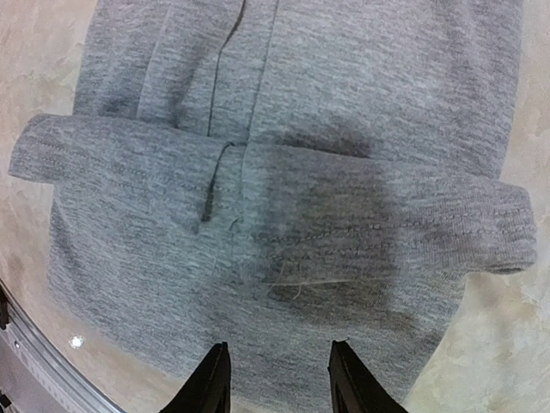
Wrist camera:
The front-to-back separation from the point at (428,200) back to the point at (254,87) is 0.028 m.
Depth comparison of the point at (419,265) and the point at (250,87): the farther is the point at (250,87).
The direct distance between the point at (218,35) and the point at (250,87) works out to 0.027 m.
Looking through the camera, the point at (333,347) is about 0.087 m away.
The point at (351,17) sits 0.098 m from the camera.
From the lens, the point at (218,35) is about 0.105 m away.
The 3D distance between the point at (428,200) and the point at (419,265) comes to 0.020 m.
